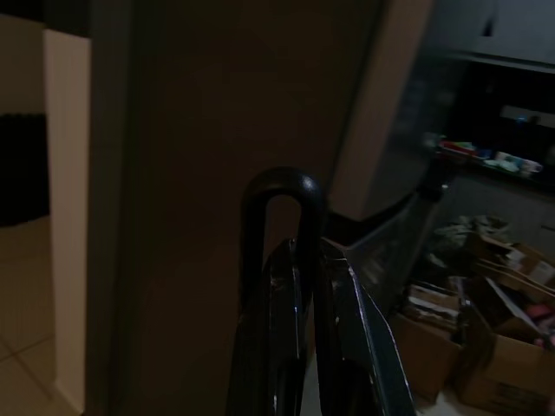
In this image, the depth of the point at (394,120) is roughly 0.456 m.
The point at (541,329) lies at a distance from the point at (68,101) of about 1.711 m.
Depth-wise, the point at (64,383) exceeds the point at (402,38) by 0.514 m.
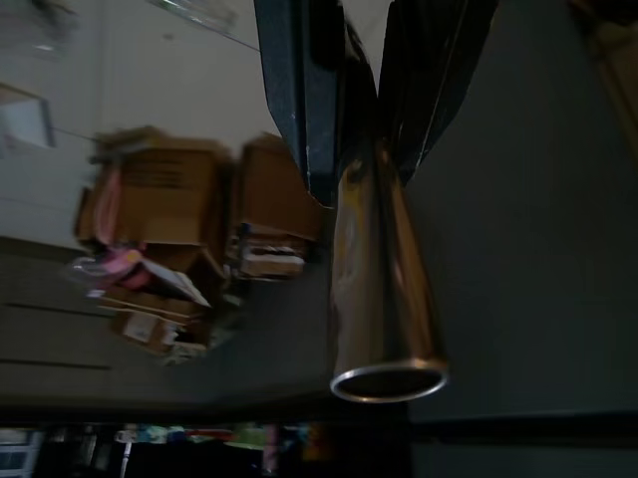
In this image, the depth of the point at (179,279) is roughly 1.185 m.
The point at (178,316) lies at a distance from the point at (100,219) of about 0.372 m.
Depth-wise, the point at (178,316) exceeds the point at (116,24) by 0.362 m.
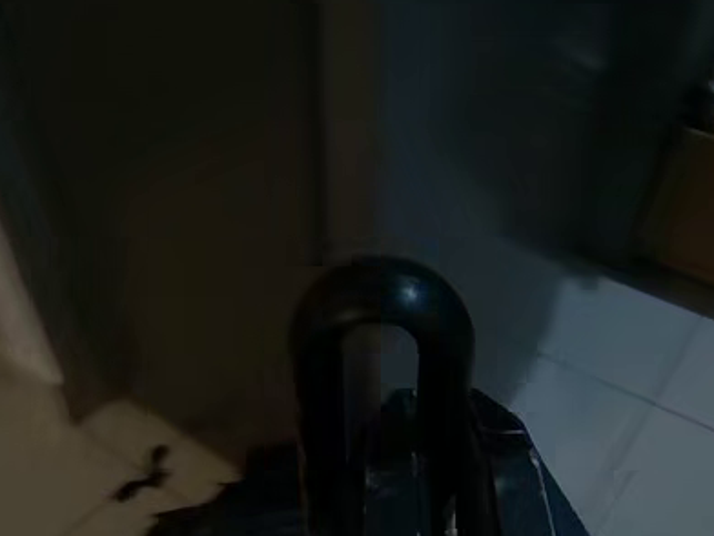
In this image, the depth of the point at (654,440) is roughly 1.063 m.
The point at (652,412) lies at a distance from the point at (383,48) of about 0.816 m.
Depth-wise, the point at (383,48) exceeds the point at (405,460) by 0.450 m.
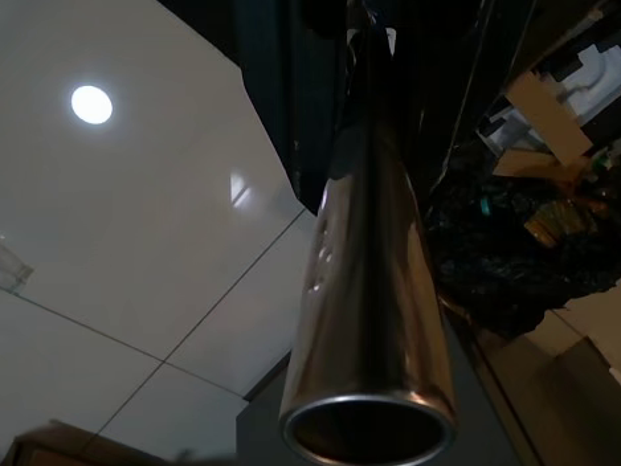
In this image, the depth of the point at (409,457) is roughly 0.067 m.
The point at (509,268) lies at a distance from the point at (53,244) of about 0.690 m.
